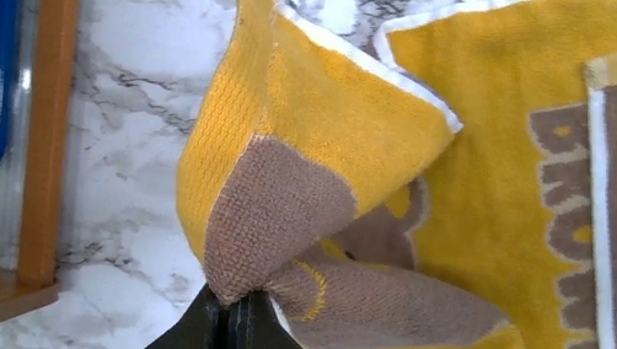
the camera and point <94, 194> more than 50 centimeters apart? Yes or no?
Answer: No.
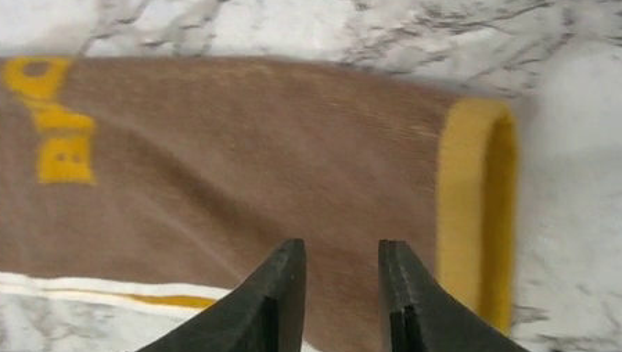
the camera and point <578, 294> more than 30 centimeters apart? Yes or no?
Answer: No.
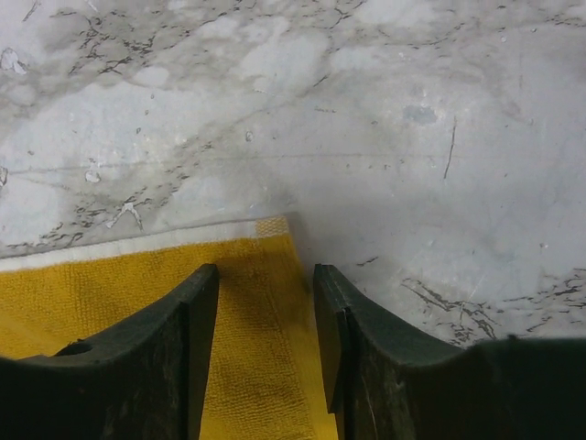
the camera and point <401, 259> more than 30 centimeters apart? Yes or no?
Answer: No.
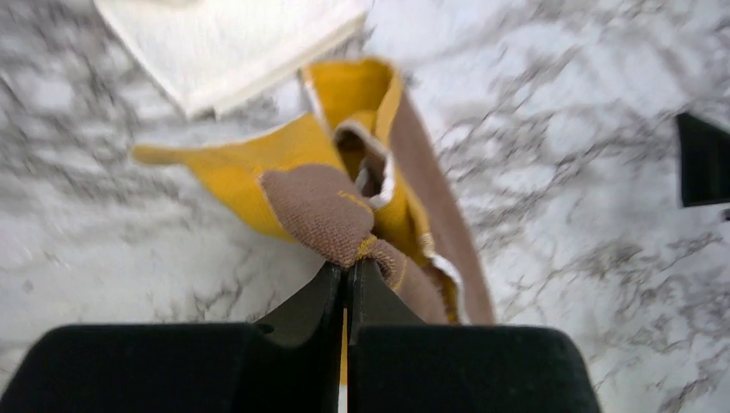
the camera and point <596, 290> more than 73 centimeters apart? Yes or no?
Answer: No.
